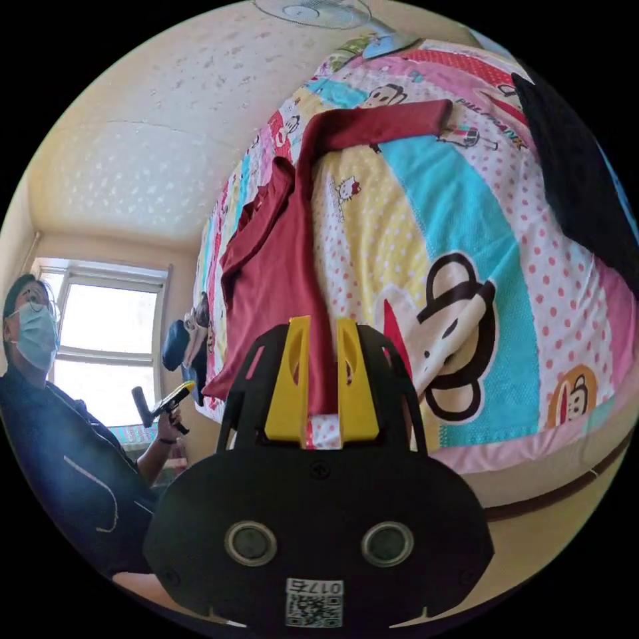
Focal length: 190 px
how much farther is point (212, 228) compared to point (408, 289)
A. 36 inches B. 77 inches C. 17 inches
A.
Which is nearer in depth, point (387, 299) or point (195, 293)?
A. point (195, 293) B. point (387, 299)
B.
How far away does point (217, 315) sit from the point where this was shot?
A. 18 inches B. 29 inches C. 12 inches
B.
What's the range from the camera to point (208, 200)?
A. 89 inches B. 46 inches
B.
What distance separates point (208, 200) from point (217, 315)?
A. 90 inches B. 335 inches C. 47 inches D. 173 inches
C.
